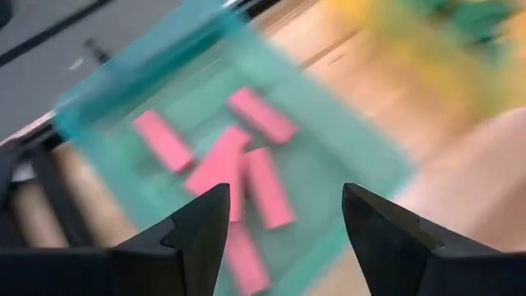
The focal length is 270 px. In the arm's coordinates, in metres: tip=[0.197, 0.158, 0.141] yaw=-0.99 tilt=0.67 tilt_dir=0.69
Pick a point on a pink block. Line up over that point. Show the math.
Pink block: pixel (269, 122)
Where the gripper would land: (290, 220)
Offset right in the image ≈ -0.020 m
Offset up in the image ≈ 0.098 m
Image right, in the arm's axes = (cos(yaw), sin(yaw)) = (cos(-0.99), sin(-0.99)) = (0.549, -0.836)
Image up, in the arm's axes = (-sin(yaw), cos(yaw)) = (0.836, 0.549)
Move = offset right × image right + offset up × image up = -0.020 × (0.549, -0.836) + 0.098 × (0.836, 0.549) = (0.071, 0.071) m
New position = tip + move = (0.197, 0.158) + (0.071, 0.071) = (0.268, 0.229) m
Length of the move = √(0.071² + 0.071²) = 0.100 m
Lined up to begin with (within 0.02 m)? 0.100 ≥ 0.02, so no
